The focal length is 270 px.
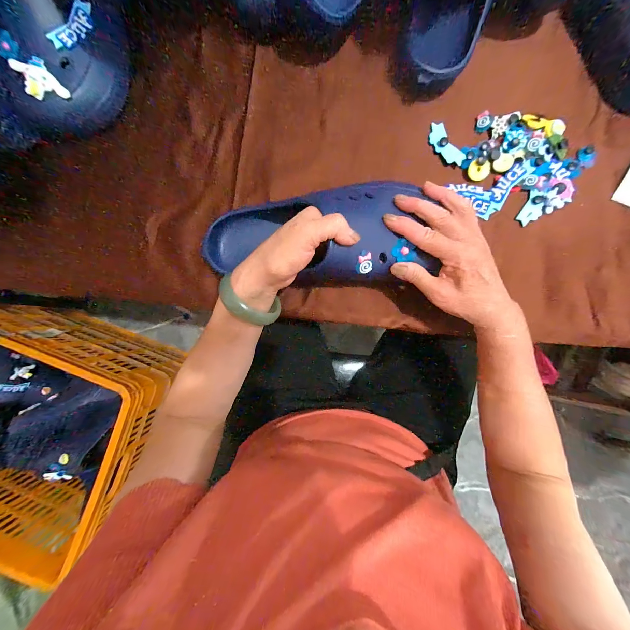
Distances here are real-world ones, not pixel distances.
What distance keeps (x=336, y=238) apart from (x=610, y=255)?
35.1 cm

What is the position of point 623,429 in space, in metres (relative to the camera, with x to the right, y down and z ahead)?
(0.969, 0.359, 0.848)

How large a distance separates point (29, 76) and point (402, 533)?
0.603 meters

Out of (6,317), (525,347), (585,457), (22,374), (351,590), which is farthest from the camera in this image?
(585,457)

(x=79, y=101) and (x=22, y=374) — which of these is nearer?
(x=79, y=101)

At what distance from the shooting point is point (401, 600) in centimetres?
18.7

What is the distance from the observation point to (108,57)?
340mm

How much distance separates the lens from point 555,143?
0.322 metres

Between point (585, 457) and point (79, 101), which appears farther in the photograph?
point (585, 457)

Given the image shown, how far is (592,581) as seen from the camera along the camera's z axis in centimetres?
21.9

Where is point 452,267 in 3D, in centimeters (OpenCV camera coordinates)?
(12.9, -4.4, 25.4)

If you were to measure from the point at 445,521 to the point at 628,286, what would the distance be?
0.347 m

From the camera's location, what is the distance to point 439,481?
37.3 centimetres

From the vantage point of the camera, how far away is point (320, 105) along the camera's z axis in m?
0.360

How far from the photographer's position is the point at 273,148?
35.5cm

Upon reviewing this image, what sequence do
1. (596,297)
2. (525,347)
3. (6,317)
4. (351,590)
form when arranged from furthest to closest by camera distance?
(6,317) > (596,297) > (525,347) > (351,590)

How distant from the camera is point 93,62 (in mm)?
334

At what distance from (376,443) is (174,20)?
615 mm

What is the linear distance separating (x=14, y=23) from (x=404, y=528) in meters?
0.657

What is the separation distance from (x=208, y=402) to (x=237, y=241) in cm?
19.4

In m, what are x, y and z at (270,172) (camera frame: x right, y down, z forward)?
(-0.059, -0.187, 0.354)

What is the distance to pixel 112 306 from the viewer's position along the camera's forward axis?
3.094ft
